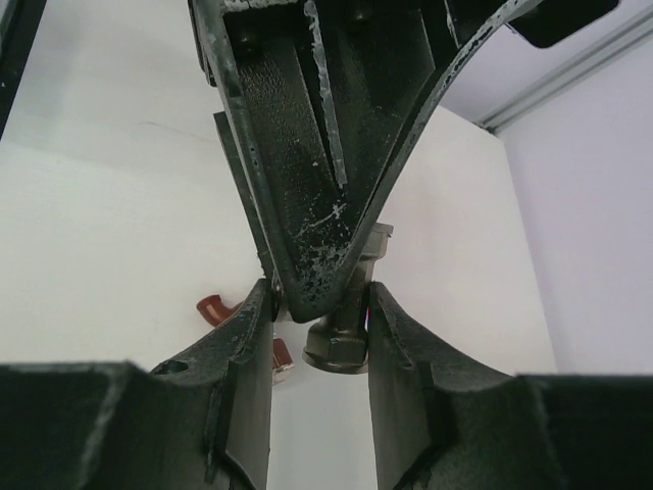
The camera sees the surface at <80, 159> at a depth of 306 mm.
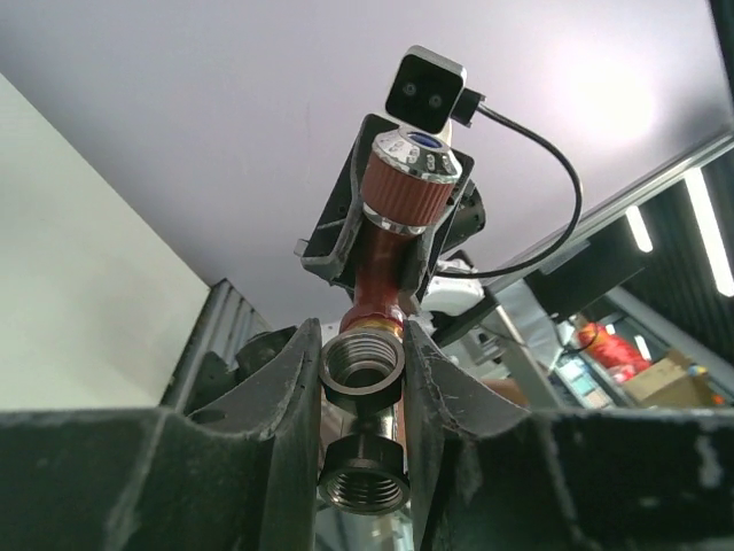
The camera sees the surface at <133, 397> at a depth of 464 mm.
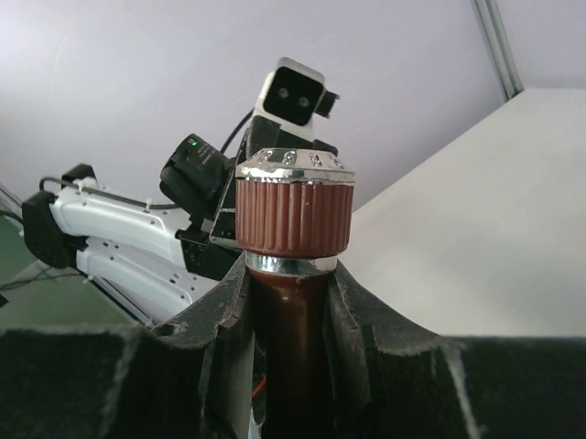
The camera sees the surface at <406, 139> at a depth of 845 mm.
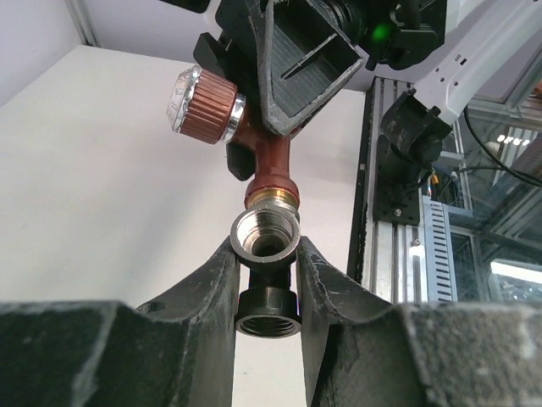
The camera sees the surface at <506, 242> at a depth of 502 mm.
